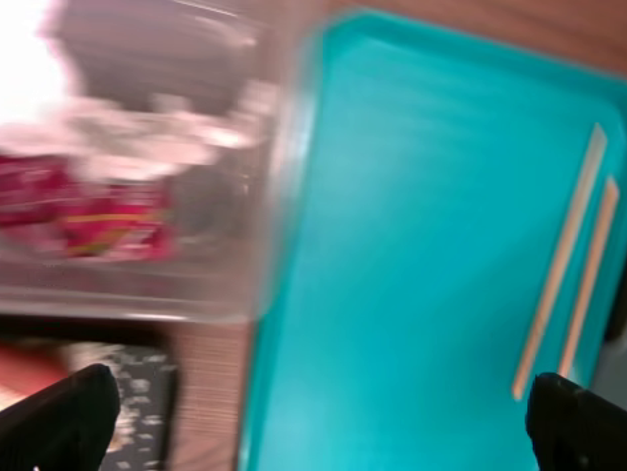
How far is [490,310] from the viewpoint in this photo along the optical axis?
36.2 centimetres

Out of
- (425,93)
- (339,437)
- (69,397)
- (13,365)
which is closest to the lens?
(69,397)

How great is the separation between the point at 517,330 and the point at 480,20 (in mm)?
255

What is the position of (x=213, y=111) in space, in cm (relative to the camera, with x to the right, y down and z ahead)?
(-6.7, -8.3, 28.8)

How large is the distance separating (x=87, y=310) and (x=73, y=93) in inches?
5.60

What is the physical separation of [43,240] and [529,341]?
1.245ft

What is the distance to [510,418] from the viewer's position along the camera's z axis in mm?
386

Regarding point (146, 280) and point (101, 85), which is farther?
point (146, 280)

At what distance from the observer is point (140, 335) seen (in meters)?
0.310

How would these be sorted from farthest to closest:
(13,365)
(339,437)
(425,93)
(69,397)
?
(339,437), (425,93), (13,365), (69,397)

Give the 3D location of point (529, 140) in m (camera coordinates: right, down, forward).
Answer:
(0.174, -0.077, 0.342)

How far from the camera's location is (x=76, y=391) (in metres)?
0.081

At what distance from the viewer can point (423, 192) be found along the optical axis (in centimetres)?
33.1

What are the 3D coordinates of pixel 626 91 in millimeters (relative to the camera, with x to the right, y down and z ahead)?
(252, -116, 338)

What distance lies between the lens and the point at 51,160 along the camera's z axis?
25.3cm

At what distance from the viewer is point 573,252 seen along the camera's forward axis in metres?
0.368

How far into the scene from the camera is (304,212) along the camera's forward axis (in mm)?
315

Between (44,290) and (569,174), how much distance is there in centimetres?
40.3

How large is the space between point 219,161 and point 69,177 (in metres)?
0.090

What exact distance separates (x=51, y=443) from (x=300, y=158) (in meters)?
0.252

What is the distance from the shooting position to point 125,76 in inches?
10.75

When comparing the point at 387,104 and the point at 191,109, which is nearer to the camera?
the point at 191,109

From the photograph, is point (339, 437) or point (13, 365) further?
point (339, 437)
